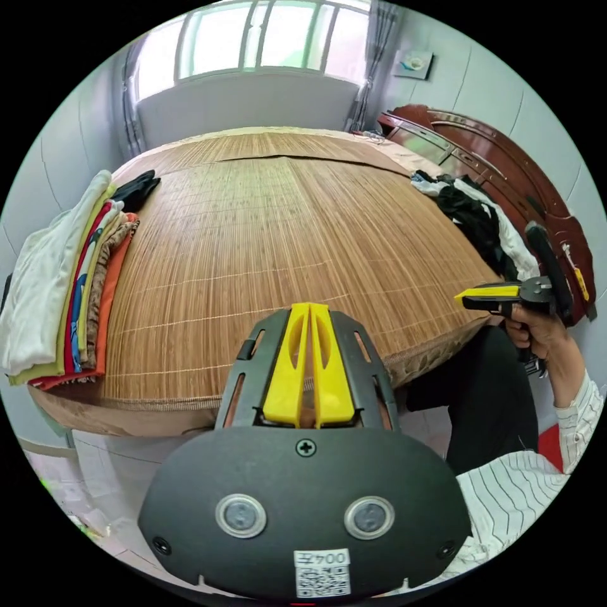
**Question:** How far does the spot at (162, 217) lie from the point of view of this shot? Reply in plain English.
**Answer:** Looking through the camera, the spot at (162, 217) is about 613 mm away.

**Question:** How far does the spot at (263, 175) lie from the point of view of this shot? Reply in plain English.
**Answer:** Looking through the camera, the spot at (263, 175) is about 863 mm away.

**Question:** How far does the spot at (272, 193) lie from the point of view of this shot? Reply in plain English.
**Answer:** Looking through the camera, the spot at (272, 193) is about 764 mm away.

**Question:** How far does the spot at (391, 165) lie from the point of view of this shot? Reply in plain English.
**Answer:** Looking through the camera, the spot at (391, 165) is about 1364 mm away.

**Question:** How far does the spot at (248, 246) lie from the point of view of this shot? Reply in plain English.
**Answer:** Looking through the camera, the spot at (248, 246) is about 560 mm away.

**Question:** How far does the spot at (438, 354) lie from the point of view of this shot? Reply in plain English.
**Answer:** Looking through the camera, the spot at (438, 354) is about 534 mm away.

